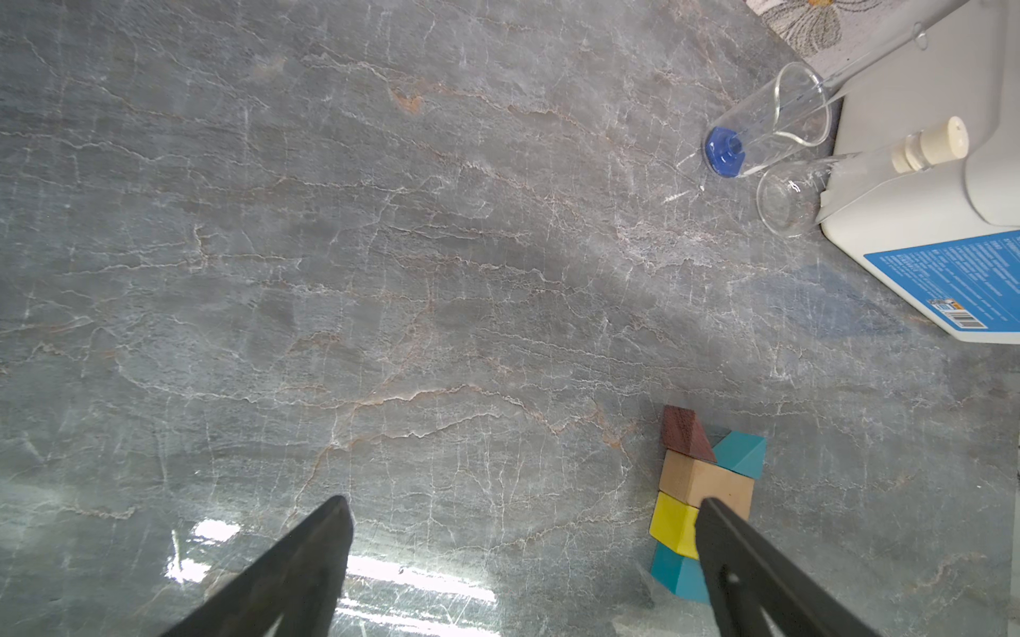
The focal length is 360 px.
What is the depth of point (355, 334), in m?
0.20
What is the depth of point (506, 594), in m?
0.22
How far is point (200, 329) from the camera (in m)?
0.18
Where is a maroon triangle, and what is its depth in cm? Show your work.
Position in the image: (685, 439)
Opposite edges: (685, 454), (695, 413)
Span in the image = sqrt((695 - 685)^2 + (454 - 413)^2) = 42 px
Physical span: about 2.8 cm
Distance from the camera = focal length * physical span / span in the image = 360 * 2.8 / 42 = 24.0 cm
